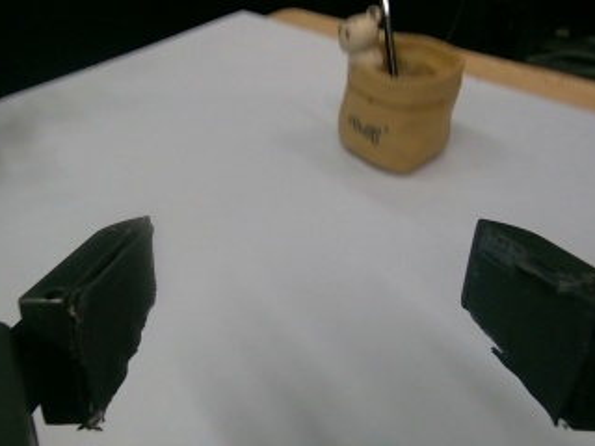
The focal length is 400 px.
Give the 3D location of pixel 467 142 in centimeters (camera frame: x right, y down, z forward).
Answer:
(13.6, -6.5, 33.5)

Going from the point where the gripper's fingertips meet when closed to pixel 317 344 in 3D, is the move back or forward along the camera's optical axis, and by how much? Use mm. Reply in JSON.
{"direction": "forward", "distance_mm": 102}

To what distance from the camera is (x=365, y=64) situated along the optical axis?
28.0 cm

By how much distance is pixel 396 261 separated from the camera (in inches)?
9.93

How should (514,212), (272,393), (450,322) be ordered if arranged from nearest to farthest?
(272,393), (450,322), (514,212)

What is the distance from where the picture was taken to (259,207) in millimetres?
296

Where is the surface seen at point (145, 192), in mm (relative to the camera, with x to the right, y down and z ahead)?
(-123, -25, 319)

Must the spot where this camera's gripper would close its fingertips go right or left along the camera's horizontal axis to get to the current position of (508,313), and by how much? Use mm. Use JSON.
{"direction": "right", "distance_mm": 40}

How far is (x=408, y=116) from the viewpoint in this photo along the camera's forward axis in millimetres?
274

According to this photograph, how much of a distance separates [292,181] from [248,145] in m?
0.066

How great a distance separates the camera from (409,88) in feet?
0.858

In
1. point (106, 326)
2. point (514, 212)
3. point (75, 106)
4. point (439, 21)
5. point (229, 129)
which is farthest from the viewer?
point (439, 21)

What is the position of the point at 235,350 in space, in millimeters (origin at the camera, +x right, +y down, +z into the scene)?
(-34, 69, 215)

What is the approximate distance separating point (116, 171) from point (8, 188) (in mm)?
99

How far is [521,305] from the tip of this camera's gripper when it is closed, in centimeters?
5.4

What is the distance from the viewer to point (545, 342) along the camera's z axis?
0.239ft

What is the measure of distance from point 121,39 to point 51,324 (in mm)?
1066

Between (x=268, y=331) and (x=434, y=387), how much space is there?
8.7 cm

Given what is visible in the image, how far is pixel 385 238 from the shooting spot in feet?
0.873

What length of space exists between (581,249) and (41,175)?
41.4 centimetres

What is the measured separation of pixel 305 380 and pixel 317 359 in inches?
0.49

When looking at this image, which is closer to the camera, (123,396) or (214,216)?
(123,396)

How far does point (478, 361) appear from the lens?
204mm

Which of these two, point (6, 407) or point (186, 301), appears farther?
point (186, 301)

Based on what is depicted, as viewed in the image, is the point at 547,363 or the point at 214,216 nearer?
the point at 547,363

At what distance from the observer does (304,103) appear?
405mm

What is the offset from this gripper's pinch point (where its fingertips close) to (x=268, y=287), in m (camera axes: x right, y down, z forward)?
(-0.018, 0.030, 0.131)
